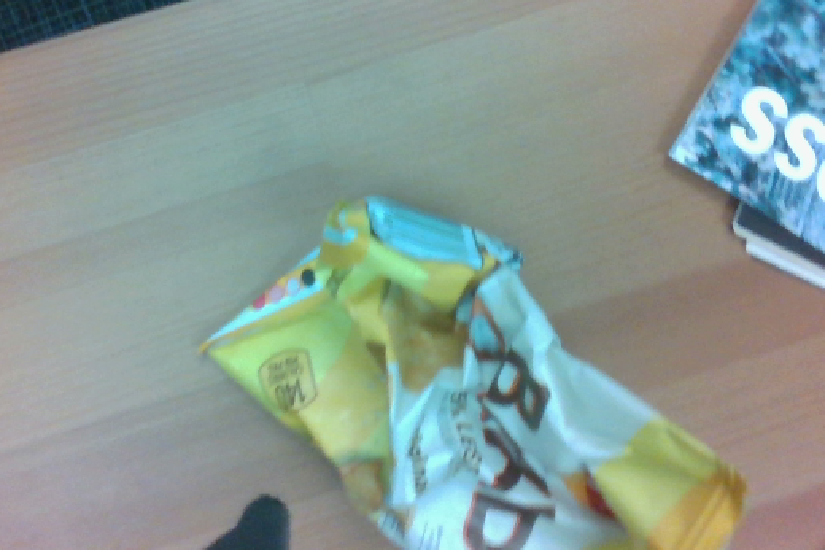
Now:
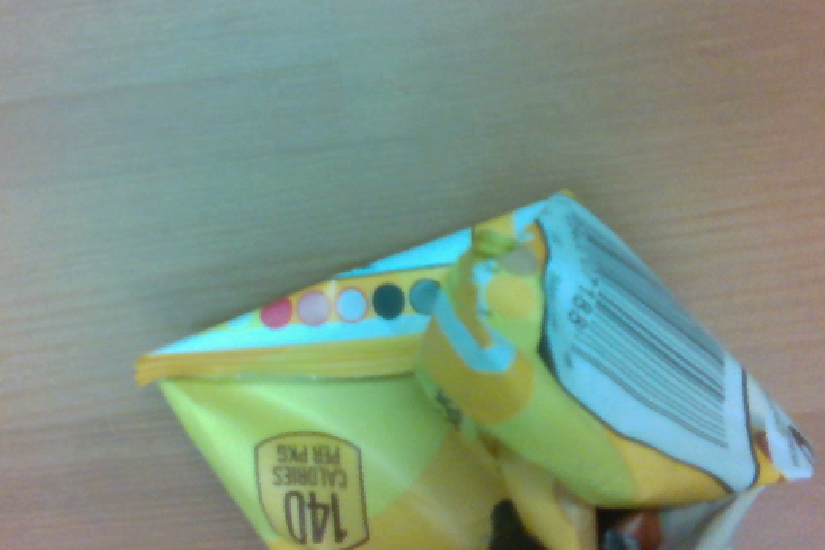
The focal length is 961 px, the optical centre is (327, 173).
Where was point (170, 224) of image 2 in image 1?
[254, 260]
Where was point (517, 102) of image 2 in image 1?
[422, 166]
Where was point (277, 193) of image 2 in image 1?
[308, 233]
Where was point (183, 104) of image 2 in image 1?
[251, 195]
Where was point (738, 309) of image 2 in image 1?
[553, 251]
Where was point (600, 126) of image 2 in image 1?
[465, 171]
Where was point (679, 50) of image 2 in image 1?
[495, 127]
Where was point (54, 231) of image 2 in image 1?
[193, 275]
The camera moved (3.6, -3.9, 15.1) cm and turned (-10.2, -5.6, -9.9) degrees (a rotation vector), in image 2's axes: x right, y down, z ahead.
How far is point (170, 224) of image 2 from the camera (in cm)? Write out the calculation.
Match in image 1: (254, 260)
Lens distortion: small
Without the rotation = (254, 260) rotated by (10.2, 5.6, 9.9) degrees = (349, 83)
Parallax in x = 349 - 170 = 179 px
Pixels from centre = 349 - 327 = 22 px
Depth = (focal length · move right - pixels from centre · move ahead) / parallax = (961 · 3.6 - 22 · 15.1) / 179 = (3459.6 - 332.2) / 179 = 3127.4 / 179 = 17.5 cm
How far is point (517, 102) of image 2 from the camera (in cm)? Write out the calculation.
Match in image 1: (422, 166)
Lens distortion: small
Without the rotation = (422, 166) rotated by (10.2, 5.6, 9.9) degrees = (535, 18)
Parallax in y = 18 - 102 = -84 px
Pixels from centre = 18 - 173 = -155 px
Depth = (focal length · move down - pixels from centre · move ahead) / parallax = (961 · (-3.9) - (-155) · 15.1) / (-84) = (-3747.9 - (-2340.5)) / (-84) = -1407.4 / (-84) = 16.8 cm
